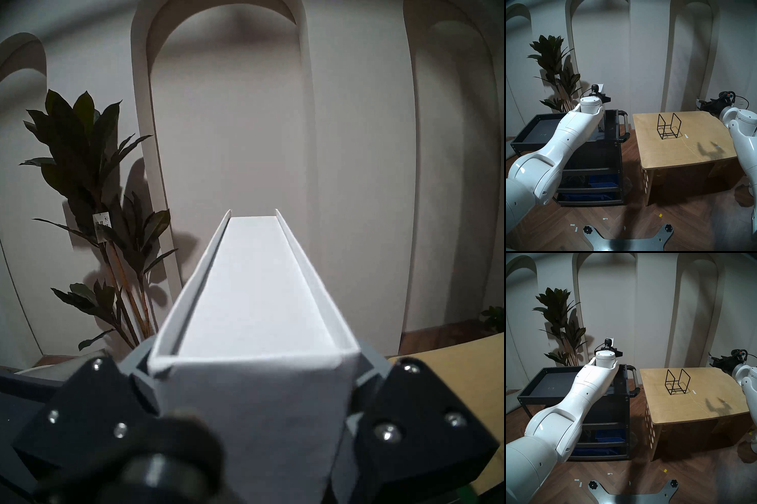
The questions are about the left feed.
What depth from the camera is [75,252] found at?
1263 millimetres

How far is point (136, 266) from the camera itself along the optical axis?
115.3 cm

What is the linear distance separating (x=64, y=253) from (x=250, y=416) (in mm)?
1825

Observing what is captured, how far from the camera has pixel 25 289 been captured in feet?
5.10

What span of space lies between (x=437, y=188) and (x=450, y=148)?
0.25 m

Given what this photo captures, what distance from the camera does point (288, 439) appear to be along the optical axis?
0.07 metres

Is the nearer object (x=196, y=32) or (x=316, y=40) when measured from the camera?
(x=316, y=40)

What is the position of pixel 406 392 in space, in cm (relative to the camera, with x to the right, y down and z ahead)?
(4.4, 4.0, 6.3)

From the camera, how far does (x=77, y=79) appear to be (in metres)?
0.99

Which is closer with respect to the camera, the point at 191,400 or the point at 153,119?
the point at 191,400

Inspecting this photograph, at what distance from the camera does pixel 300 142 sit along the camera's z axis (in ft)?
4.11

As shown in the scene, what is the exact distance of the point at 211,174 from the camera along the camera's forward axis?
1319mm

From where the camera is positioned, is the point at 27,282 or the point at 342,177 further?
the point at 27,282

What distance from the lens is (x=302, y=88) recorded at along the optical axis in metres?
1.17

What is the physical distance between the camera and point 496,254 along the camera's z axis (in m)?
1.36

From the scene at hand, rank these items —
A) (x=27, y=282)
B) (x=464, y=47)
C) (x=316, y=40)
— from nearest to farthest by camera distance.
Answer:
(x=316, y=40), (x=464, y=47), (x=27, y=282)

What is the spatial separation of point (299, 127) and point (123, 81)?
87.1 cm

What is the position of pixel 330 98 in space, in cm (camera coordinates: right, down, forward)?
(34.9, -68.3, 102.7)

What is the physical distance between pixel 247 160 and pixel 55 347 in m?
1.98

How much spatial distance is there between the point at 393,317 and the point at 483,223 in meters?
0.89

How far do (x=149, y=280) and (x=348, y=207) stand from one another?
108.6 centimetres

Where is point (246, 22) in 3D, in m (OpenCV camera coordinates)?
(-0.036, -1.163, 1.082)

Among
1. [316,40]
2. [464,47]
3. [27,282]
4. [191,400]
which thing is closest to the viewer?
[191,400]
